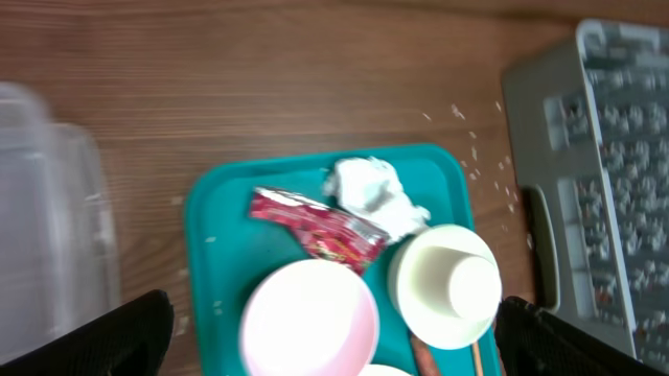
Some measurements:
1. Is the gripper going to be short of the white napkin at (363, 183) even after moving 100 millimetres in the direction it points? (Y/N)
Y
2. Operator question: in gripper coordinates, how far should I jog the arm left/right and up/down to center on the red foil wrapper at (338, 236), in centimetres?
0.2 to the right; 11.0 down
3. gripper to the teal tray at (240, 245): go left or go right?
left
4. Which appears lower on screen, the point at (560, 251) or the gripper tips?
the gripper tips
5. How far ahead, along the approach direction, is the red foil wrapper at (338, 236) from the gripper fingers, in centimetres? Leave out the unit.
19.9
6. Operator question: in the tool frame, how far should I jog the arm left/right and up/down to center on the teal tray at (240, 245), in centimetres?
9.1 to the left; 12.1 down
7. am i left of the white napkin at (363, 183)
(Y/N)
Y
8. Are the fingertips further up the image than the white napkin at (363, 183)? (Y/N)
N
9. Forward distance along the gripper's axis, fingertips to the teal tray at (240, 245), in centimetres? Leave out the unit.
19.8
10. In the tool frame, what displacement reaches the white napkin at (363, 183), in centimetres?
2.8 to the right; 7.3 down; 23.9 forward
